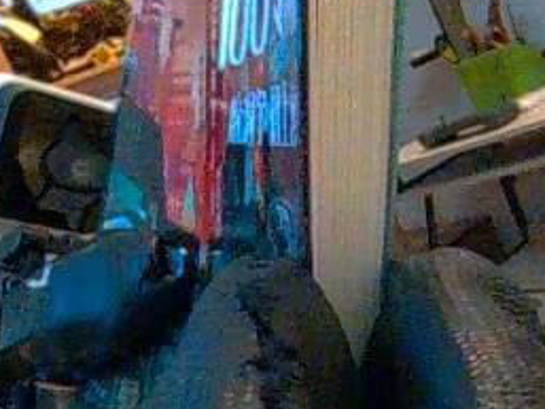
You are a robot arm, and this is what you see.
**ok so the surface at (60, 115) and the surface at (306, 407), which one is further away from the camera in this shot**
The surface at (60, 115) is the more distant one.

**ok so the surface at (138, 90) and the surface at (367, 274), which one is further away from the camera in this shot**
The surface at (138, 90) is the more distant one.

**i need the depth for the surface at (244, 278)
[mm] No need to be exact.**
Maybe 83 millimeters.

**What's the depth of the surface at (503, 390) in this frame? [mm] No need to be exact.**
The camera is 68 millimeters from the surface at (503, 390).

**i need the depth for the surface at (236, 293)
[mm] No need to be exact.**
It's about 80 millimeters away.

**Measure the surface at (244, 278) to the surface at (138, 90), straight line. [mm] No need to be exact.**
I get 126 millimeters.

